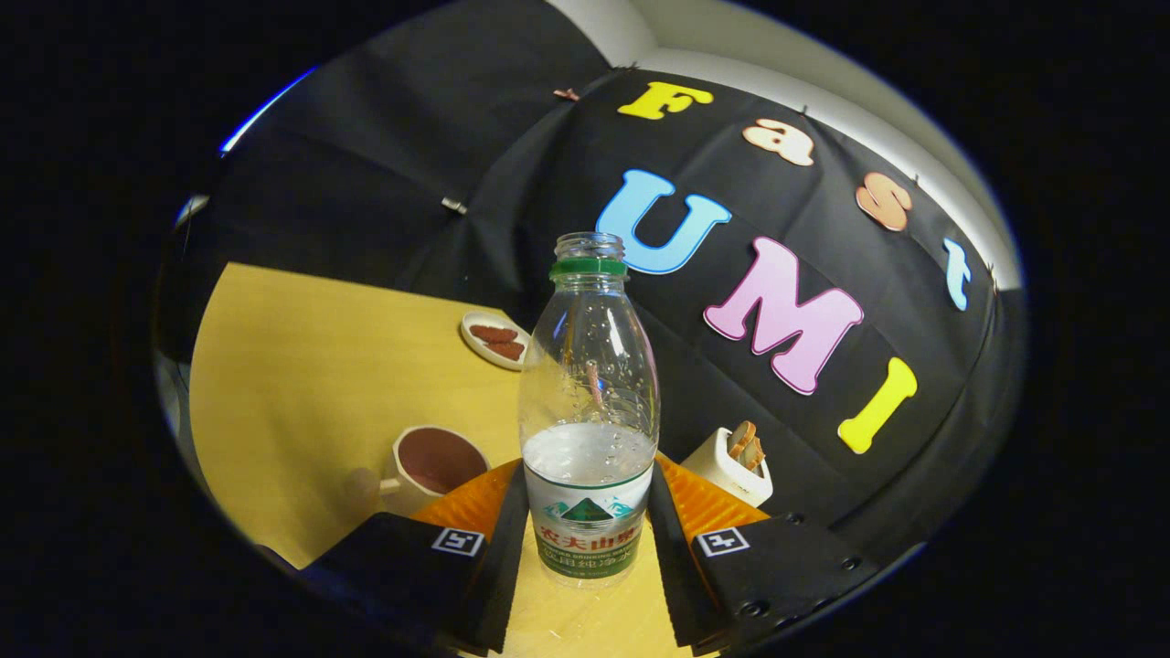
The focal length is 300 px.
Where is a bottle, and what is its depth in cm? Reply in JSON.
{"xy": [590, 411], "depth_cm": 10.1}
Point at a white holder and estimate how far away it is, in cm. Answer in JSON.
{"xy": [731, 461], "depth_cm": 32.3}
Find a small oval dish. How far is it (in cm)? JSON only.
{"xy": [494, 338], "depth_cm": 64.6}
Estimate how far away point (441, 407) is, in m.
0.372
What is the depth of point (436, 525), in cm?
6.7
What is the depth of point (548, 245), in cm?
81.4
